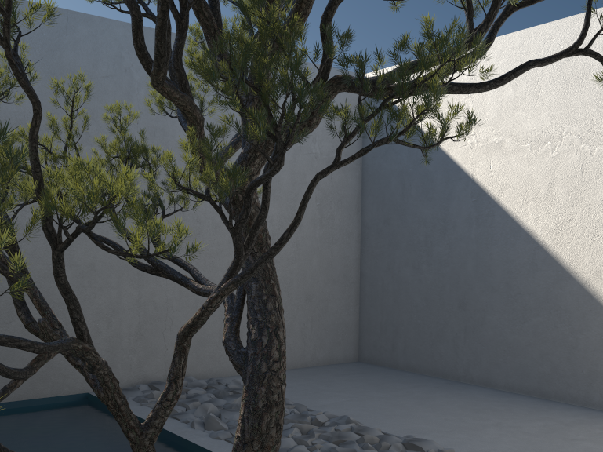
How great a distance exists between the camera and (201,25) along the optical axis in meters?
2.36

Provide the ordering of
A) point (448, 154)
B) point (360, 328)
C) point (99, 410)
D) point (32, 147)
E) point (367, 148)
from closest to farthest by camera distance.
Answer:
point (32, 147) < point (367, 148) < point (99, 410) < point (448, 154) < point (360, 328)

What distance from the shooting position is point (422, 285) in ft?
19.9

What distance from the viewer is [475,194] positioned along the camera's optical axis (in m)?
5.67

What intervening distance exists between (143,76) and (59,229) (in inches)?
159

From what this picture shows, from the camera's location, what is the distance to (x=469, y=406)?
4.80 m

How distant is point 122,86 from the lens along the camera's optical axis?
527 centimetres

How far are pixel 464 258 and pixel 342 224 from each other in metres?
1.31

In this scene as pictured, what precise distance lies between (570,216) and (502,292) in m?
0.80

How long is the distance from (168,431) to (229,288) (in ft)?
7.74

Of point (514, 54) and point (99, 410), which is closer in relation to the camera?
point (99, 410)

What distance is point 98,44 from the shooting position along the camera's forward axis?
5.16 m

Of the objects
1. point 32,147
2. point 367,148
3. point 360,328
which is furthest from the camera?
point 360,328

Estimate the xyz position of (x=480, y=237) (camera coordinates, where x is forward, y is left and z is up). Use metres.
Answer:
(5.61, -1.43, -0.09)

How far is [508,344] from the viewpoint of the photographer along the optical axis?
5350 mm

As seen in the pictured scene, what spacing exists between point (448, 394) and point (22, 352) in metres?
3.12

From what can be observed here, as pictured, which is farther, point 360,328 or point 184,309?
point 360,328

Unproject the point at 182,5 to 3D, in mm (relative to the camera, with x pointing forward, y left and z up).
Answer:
(2149, 360, 660)

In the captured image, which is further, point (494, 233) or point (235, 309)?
point (494, 233)

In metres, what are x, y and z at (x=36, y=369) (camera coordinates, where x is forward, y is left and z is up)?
(1.52, 0.59, -0.32)

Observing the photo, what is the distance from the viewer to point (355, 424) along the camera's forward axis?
4.11m

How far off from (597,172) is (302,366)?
2963 mm

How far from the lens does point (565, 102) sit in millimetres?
5079
